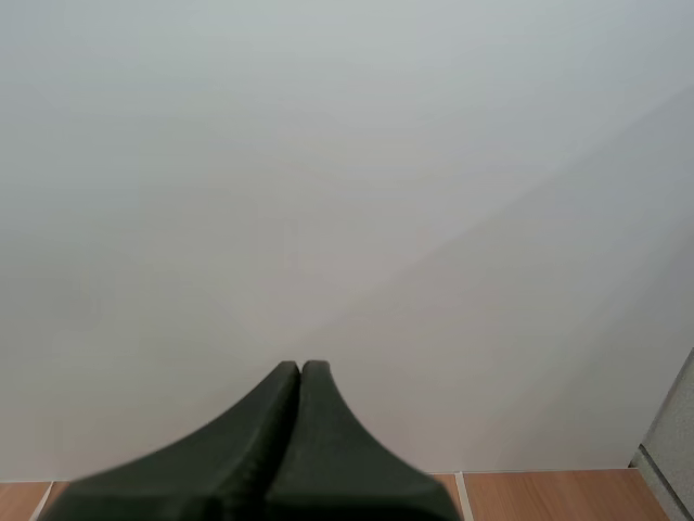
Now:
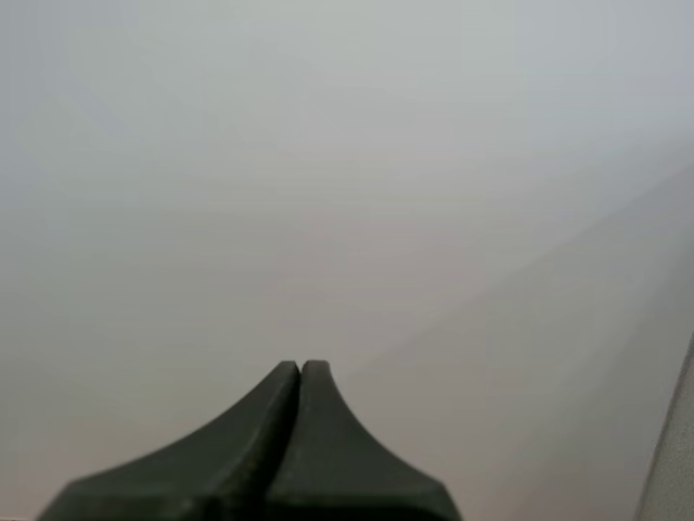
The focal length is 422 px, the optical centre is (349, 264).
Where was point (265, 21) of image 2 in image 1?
out of view
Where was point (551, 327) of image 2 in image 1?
[574, 251]
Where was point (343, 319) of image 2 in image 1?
[315, 257]
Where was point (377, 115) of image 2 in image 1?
out of view
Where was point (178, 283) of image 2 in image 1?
[97, 225]
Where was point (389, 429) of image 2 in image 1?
[380, 374]
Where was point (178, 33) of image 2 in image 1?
out of view
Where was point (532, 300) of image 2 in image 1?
[554, 219]
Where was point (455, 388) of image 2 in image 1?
[456, 327]
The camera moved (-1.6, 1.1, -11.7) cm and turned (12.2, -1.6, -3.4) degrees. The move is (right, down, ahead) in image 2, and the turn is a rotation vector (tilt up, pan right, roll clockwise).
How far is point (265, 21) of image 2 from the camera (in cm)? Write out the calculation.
Same point in image 1: out of view, so can't triangulate
Depth ≈ 41.6 cm
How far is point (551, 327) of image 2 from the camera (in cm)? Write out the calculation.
Same point in image 1: (574, 251)
Lens distortion: small
Without the rotation = (574, 251) rotated by (-12.2, 1.6, 3.4) degrees = (592, 357)
Parallax in x = 592 − 551 = 41 px
Pixels from centre = 592 − 349 = 243 px
Depth = (focal length × move right − pixels from centre × move ahead) ÷ parallax = (422 × (-1.6) − 243 × (-11.7)) ÷ 41 = (-675.2 − (-2843.1)) ÷ 41 = 2167.9 ÷ 41 = 52.9 cm
